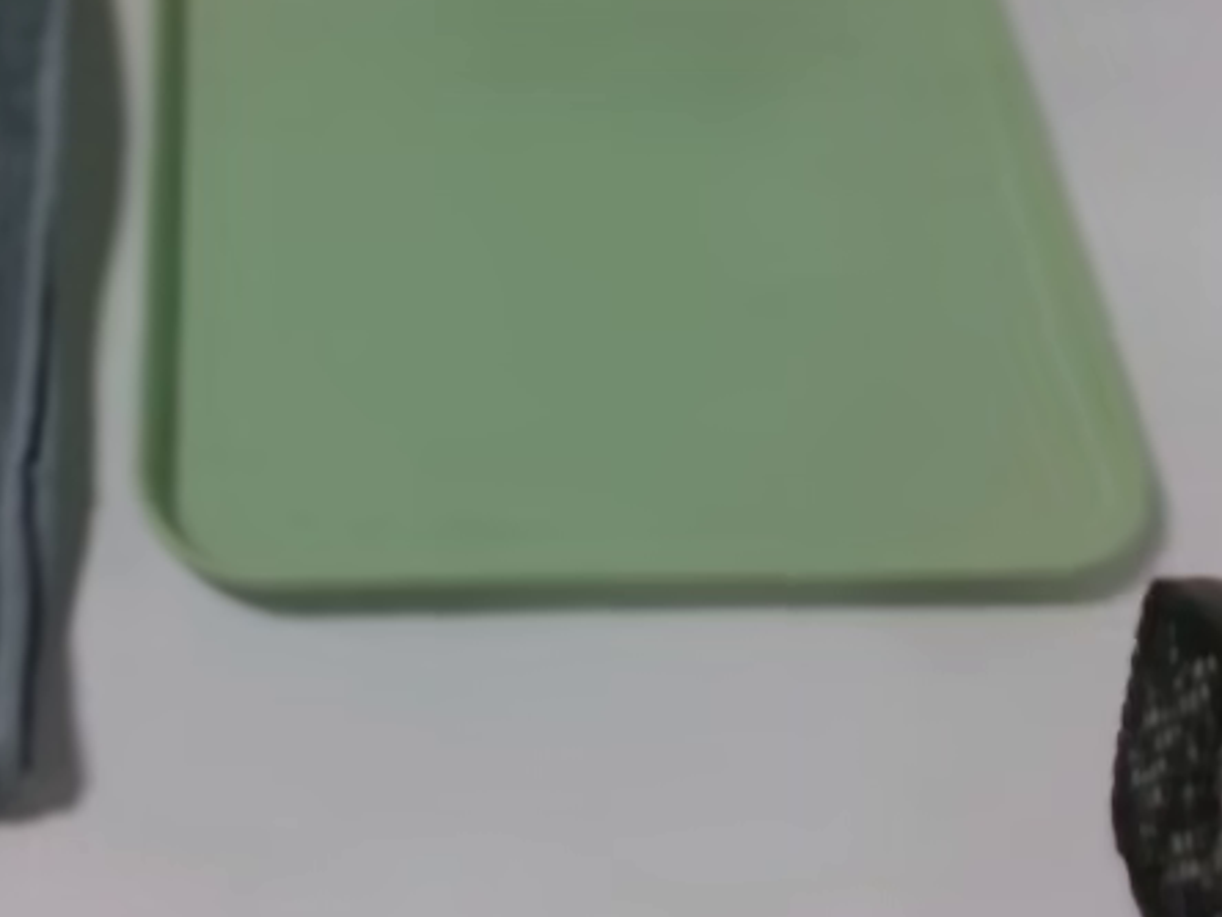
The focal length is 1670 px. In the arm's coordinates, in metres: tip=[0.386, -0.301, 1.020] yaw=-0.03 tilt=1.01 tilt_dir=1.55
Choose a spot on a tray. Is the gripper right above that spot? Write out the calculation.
Tray: pixel (601, 574)
Going straight down, the gripper lands: below the picture
Error right in the picture ≈ 0.048 m
Error up in the picture ≈ 0.141 m
Picture right, in the arm's axes = (cos(yaw), sin(yaw)) = (cos(-0.03), sin(-0.03)) = (1.000, -0.030)
Picture up, in the arm's axes = (-sin(yaw), cos(yaw)) = (0.030, 1.000)
Move = error right · picture right + error up · picture up = 0.048 · (1.000, -0.030) + 0.141 · (0.030, 1.000) = (0.052, 0.140) m
Target = tip + move = (0.386, -0.301) + (0.052, 0.140) = (0.438, -0.161) m
Distance to move = √(0.052² + 0.140²) = 0.149 m
Lined up (within 0.02 m)? 0.149 ≥ 0.02, so no
